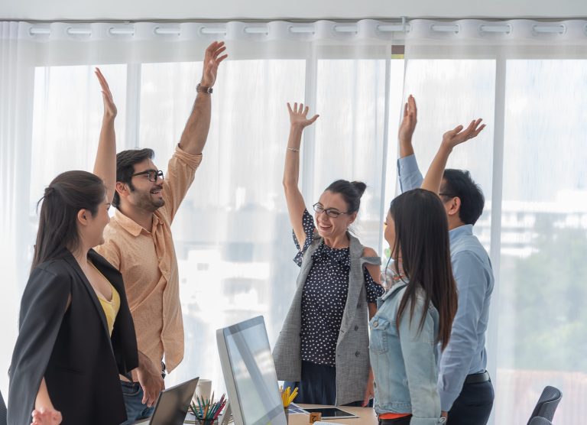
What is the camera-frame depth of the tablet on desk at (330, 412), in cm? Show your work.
Edge pixels: (303, 409), (358, 417)
Real span across the view ≈ 20.5 cm
Apparent span = √((358 − 303)² + (417 − 409)²) = 56 px
Focal length ≈ 630 px
Depth = focal length × real span ÷ apparent span = 630 × 20.5 ÷ 56 = 230.6 cm
